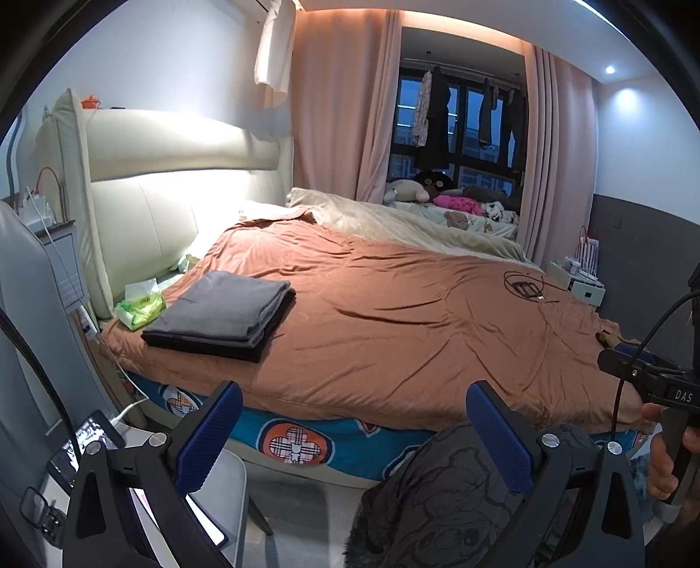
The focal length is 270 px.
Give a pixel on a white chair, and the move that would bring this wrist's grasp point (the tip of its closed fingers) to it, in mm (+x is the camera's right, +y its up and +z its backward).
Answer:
(228,480), offset (-159, -197, -135)

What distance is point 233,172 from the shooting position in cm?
120.6

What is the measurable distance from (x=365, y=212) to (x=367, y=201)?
429mm

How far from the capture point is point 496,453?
7.6cm

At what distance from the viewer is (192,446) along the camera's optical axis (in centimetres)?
6.5

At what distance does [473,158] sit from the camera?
2316mm

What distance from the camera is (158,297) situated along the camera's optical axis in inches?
22.74

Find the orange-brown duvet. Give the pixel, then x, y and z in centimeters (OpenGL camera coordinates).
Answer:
[393, 315], at (11.2, -3.4, -69.8)

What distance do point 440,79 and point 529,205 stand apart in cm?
132.5

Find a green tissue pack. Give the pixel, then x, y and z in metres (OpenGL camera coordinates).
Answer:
(140, 306), at (-0.531, -0.010, -0.526)

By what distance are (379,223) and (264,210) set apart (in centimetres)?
59.6

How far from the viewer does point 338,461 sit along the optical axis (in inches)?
19.48

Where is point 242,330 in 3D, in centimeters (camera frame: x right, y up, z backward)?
(-19.2, -5.1, -44.9)

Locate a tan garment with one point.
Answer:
(610, 336)

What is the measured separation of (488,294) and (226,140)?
1.380m

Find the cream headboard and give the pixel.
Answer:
(174, 209)

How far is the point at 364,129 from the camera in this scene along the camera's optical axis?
1647 millimetres

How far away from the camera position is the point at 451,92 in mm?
2076

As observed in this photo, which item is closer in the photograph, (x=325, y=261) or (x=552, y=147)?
(x=325, y=261)

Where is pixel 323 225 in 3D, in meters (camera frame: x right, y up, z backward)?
(-0.145, 0.410, -1.392)

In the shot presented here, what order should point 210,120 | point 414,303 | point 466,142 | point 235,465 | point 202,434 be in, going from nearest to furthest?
point 202,434 < point 235,465 < point 414,303 < point 210,120 < point 466,142

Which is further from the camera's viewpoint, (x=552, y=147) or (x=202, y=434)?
(x=552, y=147)
